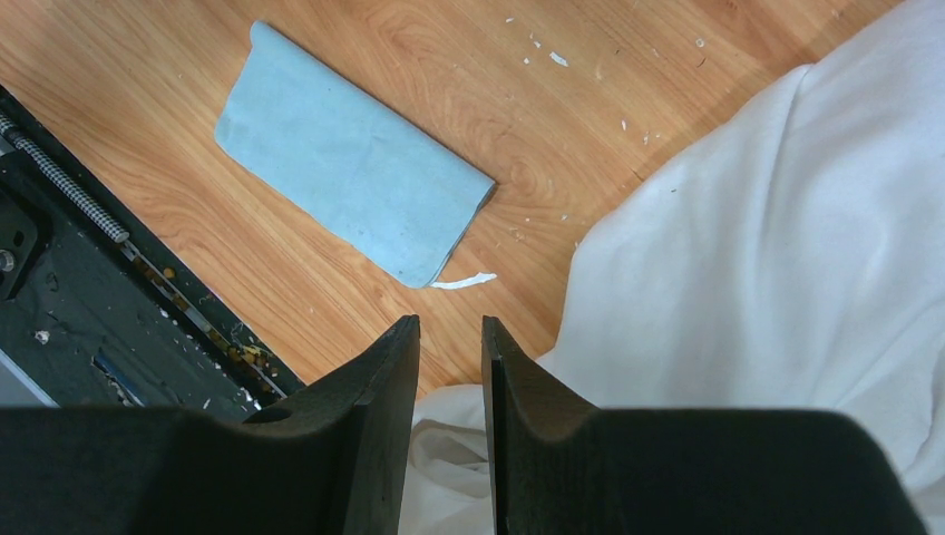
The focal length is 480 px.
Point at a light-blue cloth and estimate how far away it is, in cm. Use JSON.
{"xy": [382, 184], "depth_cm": 22.8}
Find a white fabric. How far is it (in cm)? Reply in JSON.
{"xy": [756, 284], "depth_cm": 13.3}
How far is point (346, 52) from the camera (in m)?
0.22
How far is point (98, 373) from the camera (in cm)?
30.1
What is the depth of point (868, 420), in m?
0.15
